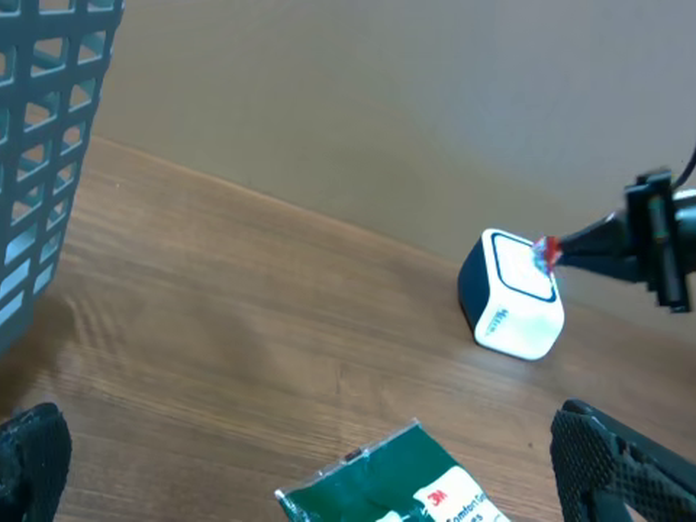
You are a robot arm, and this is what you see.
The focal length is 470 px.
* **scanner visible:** yes
